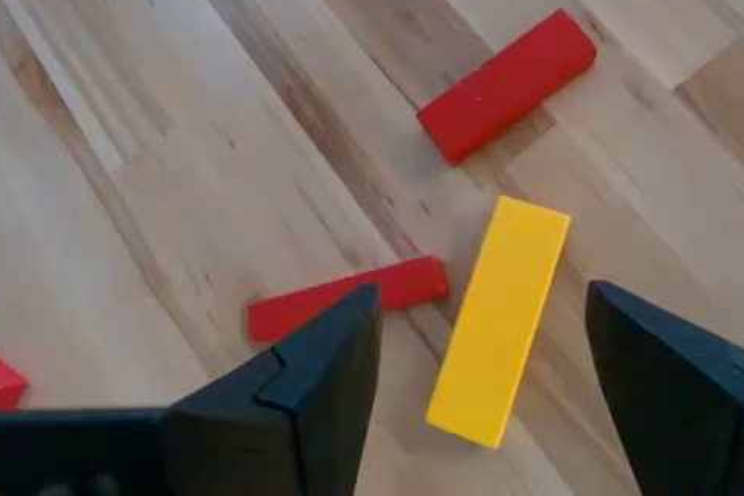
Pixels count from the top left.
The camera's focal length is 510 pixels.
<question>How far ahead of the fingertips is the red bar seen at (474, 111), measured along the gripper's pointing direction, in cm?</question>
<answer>11.5cm</answer>
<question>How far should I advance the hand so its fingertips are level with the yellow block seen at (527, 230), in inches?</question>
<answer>3.4in</answer>
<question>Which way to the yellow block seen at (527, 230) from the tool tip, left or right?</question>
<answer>right</answer>
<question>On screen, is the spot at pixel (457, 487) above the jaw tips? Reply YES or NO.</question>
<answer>NO</answer>
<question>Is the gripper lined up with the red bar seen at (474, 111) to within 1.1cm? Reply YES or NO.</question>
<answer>NO</answer>
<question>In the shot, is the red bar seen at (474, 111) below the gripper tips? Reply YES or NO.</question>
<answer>NO</answer>
